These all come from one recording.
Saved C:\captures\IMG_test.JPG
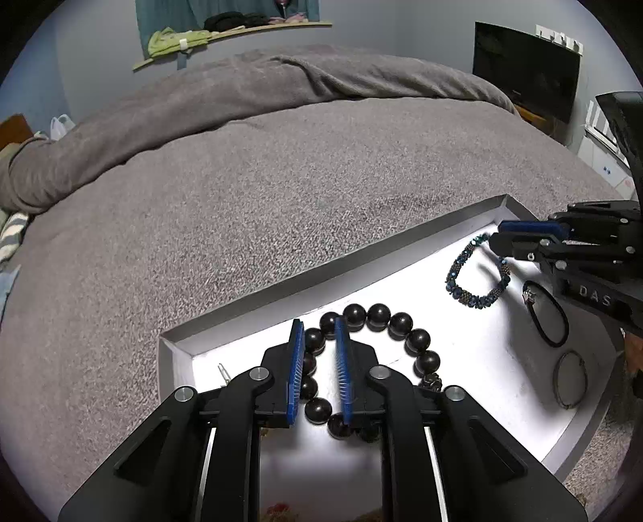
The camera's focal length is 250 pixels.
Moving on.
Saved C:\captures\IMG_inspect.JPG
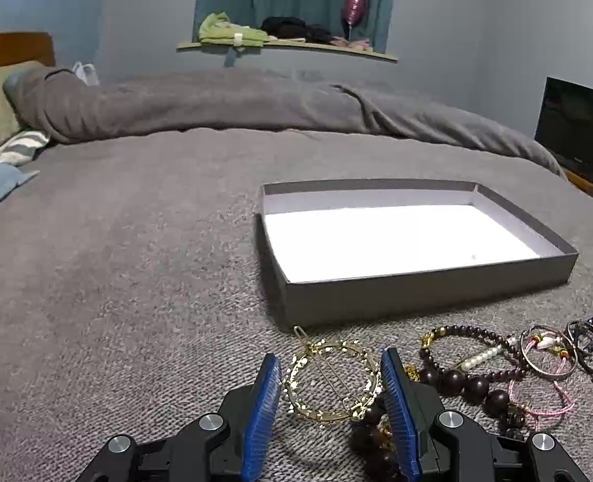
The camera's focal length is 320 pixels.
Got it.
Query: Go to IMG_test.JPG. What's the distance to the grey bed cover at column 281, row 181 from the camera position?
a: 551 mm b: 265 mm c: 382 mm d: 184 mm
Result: b
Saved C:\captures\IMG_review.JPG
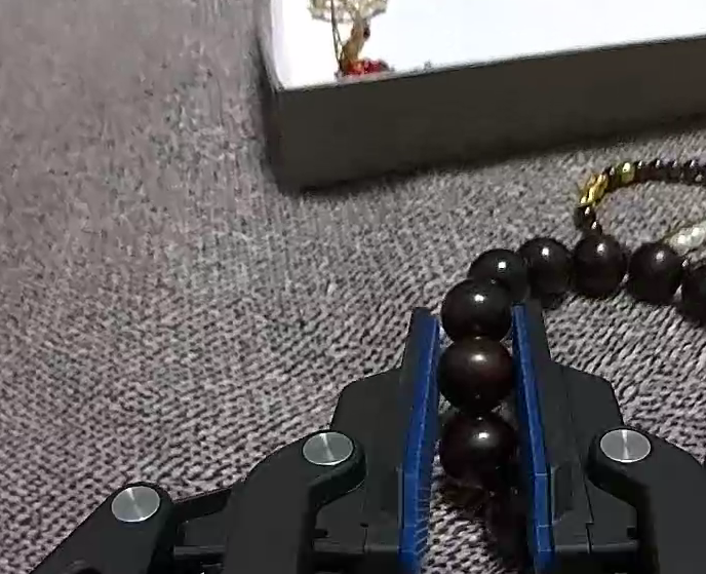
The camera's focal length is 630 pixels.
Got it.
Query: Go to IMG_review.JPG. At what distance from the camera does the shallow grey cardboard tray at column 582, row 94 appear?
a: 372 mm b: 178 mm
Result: b
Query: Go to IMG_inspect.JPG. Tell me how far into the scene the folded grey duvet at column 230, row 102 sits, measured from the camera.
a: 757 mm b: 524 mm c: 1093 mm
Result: a
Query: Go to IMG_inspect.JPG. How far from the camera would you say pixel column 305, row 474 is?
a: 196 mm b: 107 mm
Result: b
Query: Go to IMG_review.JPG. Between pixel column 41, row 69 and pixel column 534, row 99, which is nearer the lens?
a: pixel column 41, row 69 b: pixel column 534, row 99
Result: b
